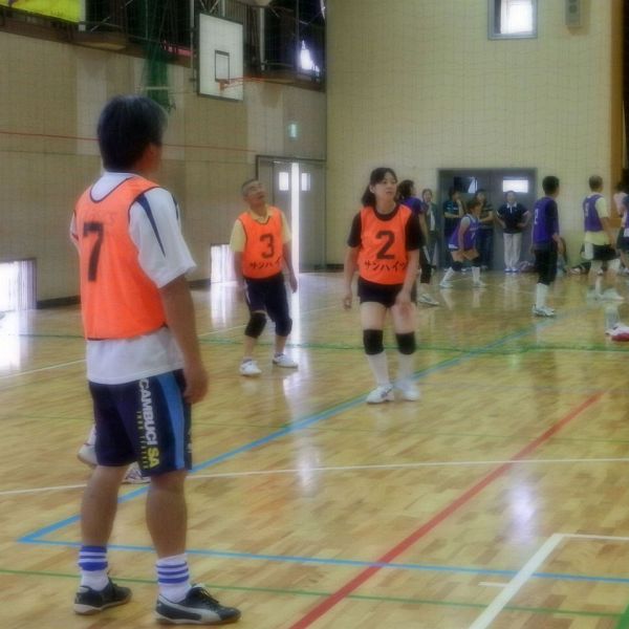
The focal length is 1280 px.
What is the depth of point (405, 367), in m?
8.918
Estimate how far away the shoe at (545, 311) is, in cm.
1575.0
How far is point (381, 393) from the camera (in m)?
8.796
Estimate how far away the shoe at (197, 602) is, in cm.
421.8
